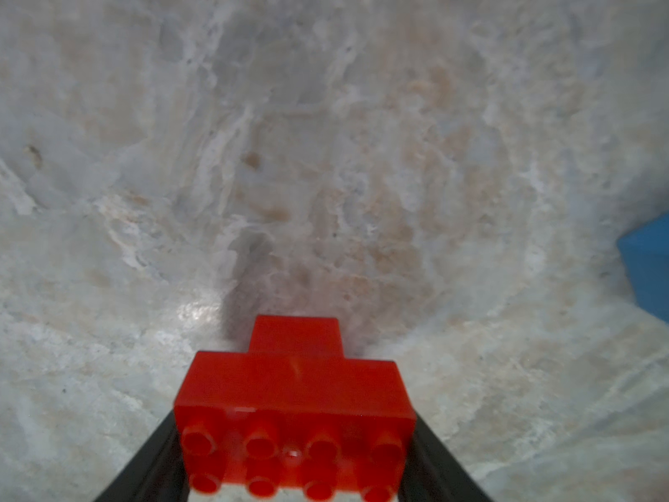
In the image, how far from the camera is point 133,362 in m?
0.11

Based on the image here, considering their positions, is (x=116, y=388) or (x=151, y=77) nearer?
(x=151, y=77)

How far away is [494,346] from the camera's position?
0.394 feet

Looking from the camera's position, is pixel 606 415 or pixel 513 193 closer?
pixel 513 193

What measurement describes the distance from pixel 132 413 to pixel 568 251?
187mm

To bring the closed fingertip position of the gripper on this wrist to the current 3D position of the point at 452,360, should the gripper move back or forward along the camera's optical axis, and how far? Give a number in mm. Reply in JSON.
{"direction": "forward", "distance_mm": 27}

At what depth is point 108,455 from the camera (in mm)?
129

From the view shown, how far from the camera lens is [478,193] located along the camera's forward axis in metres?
0.10

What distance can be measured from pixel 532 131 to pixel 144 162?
11.7cm

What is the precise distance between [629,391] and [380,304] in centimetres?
11.4

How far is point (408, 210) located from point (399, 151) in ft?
0.06

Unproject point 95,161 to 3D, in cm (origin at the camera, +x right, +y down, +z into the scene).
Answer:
(-7.5, -2.6, 8.0)

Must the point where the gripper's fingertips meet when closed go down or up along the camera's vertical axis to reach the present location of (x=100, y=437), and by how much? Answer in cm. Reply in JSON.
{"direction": "down", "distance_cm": 3.5}

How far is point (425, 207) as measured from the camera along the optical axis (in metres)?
0.10

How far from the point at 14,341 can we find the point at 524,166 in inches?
7.86

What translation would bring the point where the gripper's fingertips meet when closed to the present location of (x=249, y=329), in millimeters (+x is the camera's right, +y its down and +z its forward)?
(-22, -22, 13)

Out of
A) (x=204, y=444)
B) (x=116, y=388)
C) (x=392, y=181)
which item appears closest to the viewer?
(x=204, y=444)

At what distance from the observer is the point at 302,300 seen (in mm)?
105

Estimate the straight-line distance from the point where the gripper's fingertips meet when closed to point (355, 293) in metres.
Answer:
0.04

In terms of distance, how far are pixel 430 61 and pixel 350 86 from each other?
0.02 m

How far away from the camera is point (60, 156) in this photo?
0.08m

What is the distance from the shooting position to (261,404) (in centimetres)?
6.9

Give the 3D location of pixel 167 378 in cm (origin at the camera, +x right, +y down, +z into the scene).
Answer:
(-7.2, 5.1, 11.4)

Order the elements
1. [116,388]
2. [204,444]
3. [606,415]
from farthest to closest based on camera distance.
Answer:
[606,415]
[116,388]
[204,444]

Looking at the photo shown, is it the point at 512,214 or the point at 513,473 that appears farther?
the point at 513,473

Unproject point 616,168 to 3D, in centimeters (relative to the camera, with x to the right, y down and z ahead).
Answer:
(8.4, -2.3, 9.7)

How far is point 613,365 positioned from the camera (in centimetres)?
12.8
